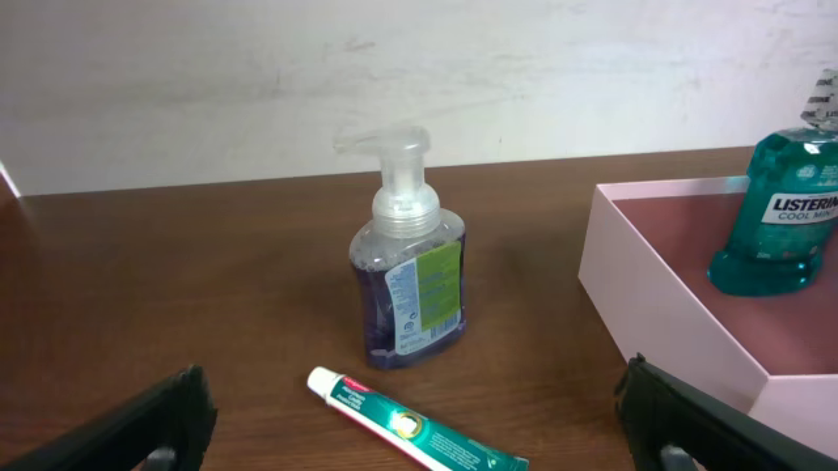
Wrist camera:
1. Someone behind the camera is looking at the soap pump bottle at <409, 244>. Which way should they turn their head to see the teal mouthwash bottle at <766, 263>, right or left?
Right
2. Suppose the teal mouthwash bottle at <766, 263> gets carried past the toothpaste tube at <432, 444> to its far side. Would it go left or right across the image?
Left
